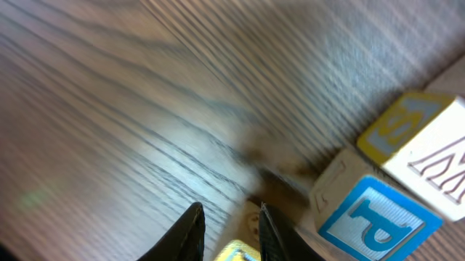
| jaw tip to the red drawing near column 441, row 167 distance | 74 mm |
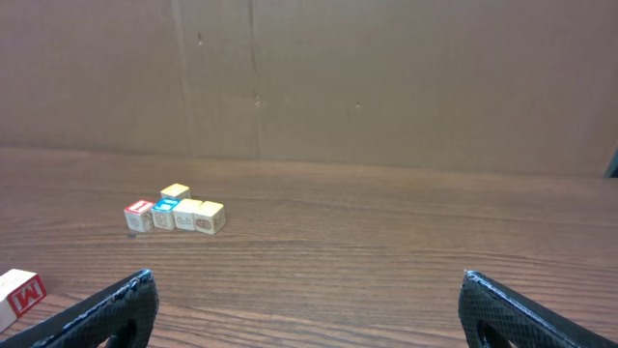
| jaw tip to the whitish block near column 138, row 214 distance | 387 mm |
